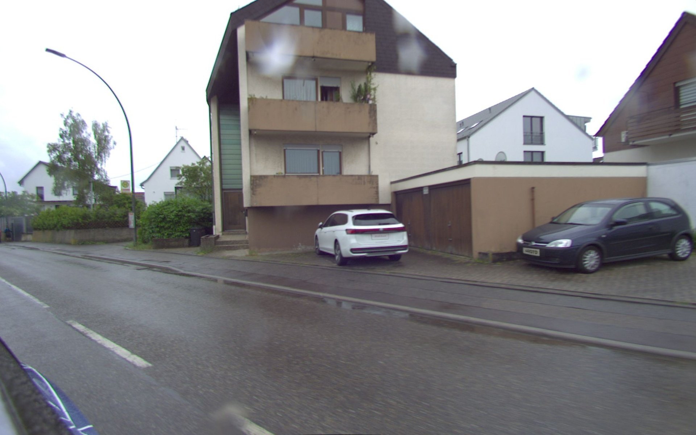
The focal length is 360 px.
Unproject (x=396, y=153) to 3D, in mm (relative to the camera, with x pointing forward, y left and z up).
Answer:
(15192, -2262, 2541)

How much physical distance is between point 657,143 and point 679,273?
39.8ft

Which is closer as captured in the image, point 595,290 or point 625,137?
point 595,290

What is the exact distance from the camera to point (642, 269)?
23.9 feet

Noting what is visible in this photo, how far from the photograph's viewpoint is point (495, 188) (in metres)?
9.58

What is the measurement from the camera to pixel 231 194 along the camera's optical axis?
763 inches

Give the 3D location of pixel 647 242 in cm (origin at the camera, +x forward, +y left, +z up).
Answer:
(741, -626, -52)

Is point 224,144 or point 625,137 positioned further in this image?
point 224,144

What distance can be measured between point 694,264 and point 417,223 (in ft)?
23.7

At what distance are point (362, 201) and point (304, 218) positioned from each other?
2402 millimetres

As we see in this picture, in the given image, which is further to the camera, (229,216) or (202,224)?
(202,224)

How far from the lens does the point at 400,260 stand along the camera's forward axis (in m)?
9.01

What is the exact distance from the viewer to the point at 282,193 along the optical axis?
13.1m

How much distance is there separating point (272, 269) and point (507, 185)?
22.3 ft

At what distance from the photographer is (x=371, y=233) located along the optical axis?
9031mm

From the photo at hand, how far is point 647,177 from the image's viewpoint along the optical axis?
1092cm

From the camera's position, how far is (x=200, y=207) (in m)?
22.3

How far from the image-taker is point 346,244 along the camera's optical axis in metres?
9.09

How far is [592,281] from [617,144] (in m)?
14.1

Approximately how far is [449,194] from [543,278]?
13.4 ft

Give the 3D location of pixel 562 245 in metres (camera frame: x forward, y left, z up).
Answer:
(7.38, -4.49, -0.59)

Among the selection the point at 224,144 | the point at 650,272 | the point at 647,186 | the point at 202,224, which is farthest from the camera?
the point at 202,224

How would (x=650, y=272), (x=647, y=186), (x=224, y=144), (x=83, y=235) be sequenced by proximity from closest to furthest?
(x=650, y=272), (x=647, y=186), (x=224, y=144), (x=83, y=235)
